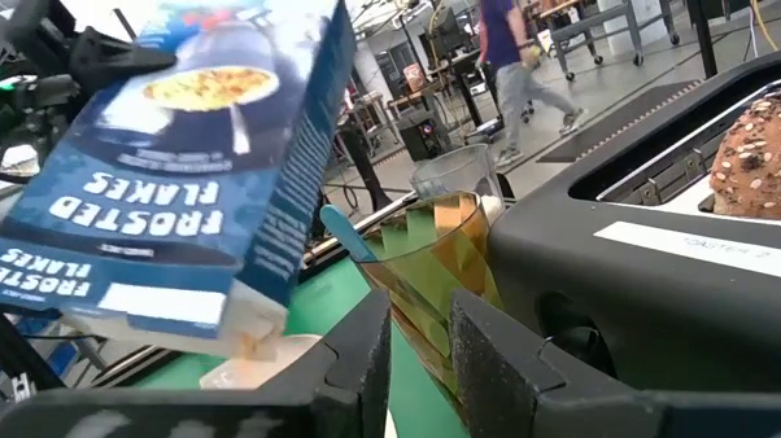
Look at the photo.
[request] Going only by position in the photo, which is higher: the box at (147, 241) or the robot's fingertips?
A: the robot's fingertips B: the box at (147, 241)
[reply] B
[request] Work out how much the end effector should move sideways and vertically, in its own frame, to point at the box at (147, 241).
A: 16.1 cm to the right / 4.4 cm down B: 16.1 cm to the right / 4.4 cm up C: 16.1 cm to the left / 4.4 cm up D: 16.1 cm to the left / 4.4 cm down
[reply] D
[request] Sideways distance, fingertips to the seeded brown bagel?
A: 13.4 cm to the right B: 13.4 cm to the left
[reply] A
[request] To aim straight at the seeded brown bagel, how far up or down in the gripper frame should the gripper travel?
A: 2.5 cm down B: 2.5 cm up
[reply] B
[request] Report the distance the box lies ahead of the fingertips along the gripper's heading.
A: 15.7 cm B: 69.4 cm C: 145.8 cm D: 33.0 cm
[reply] A
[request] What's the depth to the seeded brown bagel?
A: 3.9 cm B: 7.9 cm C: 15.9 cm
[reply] C
